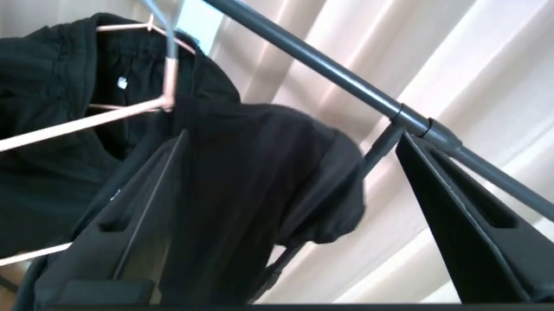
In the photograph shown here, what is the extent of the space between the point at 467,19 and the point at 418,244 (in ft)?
1.609

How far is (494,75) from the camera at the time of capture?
44.3 cm

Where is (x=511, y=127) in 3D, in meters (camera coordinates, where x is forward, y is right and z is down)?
(0.482, 0.410, -0.047)

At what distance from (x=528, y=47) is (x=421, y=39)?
0.492 feet

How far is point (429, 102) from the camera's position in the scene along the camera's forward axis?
49.8 centimetres

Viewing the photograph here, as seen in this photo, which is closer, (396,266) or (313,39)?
(313,39)

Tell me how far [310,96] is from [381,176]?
0.244 meters

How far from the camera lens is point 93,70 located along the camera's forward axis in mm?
395

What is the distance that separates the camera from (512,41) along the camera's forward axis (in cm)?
41.4

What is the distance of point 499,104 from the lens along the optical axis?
0.465 m

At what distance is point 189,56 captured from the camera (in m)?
0.484

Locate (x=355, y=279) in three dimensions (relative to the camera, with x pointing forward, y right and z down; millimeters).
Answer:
(797, 228, 358)

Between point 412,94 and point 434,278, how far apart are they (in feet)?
1.581

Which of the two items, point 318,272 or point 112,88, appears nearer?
point 112,88

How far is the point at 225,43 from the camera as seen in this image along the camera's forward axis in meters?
0.518

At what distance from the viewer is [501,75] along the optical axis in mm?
441

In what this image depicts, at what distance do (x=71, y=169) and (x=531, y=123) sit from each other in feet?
2.560

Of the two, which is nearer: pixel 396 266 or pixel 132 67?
pixel 132 67

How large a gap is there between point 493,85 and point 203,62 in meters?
0.495

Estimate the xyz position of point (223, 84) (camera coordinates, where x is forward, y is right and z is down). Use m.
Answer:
(0.536, -0.100, -0.135)

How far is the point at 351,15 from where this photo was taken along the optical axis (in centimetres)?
47.1
